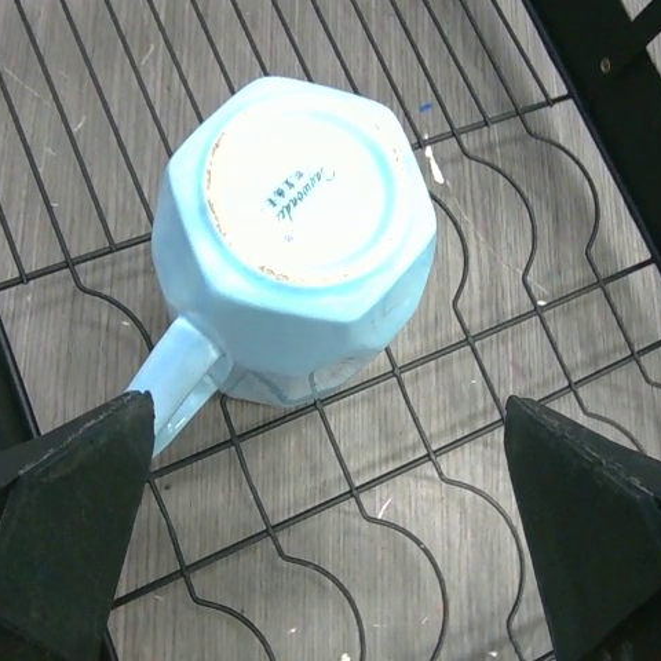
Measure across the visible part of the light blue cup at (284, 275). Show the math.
Actual size ~ 6.9 cm
Edge pixels: (153, 255), (420, 296)
Size in the image = sqrt((420 - 153)**2 + (296 - 255)**2) = 270 px
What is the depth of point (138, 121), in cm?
25.7
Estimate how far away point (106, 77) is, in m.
0.260
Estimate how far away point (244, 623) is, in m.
0.236
